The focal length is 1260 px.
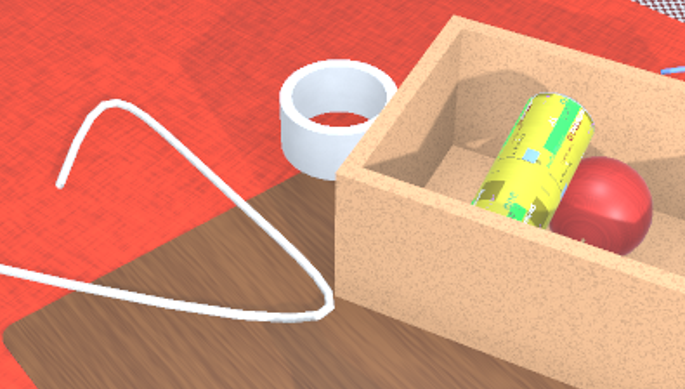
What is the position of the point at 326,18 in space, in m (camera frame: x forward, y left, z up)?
(1.159, 0.014, 0.163)

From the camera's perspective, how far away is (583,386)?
84.7 centimetres

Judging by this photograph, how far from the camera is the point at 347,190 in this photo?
83.2 cm

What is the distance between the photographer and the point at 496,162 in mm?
869

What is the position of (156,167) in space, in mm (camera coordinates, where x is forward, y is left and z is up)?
(1010, 149, 22)

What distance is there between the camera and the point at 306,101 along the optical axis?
1.036 m

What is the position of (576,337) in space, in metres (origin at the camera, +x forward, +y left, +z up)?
(0.820, -0.152, -0.093)

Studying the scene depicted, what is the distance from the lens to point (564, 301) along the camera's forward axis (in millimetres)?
804

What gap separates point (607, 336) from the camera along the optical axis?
805 millimetres

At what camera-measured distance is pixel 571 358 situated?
83.5cm

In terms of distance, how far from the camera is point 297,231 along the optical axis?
3.137 feet

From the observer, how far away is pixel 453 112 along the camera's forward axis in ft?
3.265
